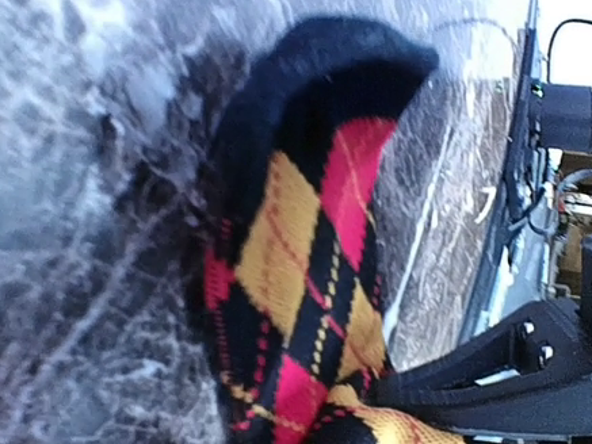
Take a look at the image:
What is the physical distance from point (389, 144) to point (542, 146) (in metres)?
0.298

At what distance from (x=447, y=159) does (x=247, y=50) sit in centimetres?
14.4

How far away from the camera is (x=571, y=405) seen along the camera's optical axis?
106 millimetres

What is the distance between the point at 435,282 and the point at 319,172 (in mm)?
124

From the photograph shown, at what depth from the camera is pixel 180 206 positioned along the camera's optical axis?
0.280ft

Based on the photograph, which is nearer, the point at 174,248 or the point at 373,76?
the point at 174,248

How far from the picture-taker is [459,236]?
24.5 cm

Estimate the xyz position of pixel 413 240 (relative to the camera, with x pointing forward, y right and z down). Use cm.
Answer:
(18.6, 4.8, 0.7)

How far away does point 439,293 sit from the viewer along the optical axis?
0.226 m

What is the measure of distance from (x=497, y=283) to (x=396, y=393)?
0.255 m

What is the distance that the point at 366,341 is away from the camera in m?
0.147

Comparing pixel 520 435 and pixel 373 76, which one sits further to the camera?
pixel 373 76

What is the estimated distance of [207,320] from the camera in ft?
0.311

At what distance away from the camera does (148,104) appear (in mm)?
76

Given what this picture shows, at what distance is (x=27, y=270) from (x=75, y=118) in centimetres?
2.4

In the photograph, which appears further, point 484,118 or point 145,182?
point 484,118

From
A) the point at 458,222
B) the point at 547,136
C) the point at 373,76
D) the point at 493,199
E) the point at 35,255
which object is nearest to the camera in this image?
the point at 35,255

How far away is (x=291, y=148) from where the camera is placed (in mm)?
111

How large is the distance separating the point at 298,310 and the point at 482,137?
20.4cm

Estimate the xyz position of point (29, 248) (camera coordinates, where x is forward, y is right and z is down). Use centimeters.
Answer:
(6.1, -3.9, 0.4)

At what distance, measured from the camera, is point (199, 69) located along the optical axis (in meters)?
0.084

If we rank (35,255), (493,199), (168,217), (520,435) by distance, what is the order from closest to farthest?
(35,255), (168,217), (520,435), (493,199)

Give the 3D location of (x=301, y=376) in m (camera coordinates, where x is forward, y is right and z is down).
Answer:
(0.119, 0.001, 0.041)
